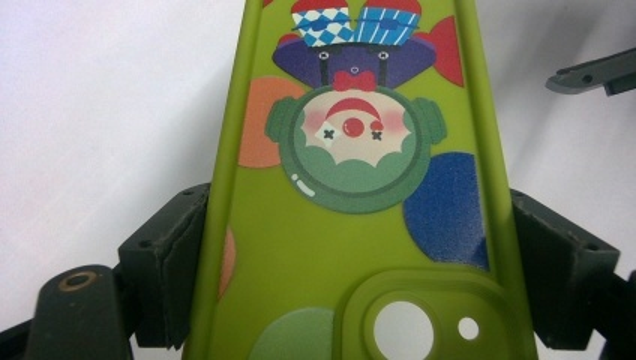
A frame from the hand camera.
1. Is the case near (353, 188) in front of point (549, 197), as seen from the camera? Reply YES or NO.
YES
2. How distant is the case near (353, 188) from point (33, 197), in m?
0.180 metres
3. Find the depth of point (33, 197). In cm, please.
16.7 centimetres
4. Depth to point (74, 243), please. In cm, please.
16.1 centimetres
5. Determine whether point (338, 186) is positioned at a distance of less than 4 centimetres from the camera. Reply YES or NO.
NO
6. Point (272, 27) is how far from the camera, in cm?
9.4 centimetres
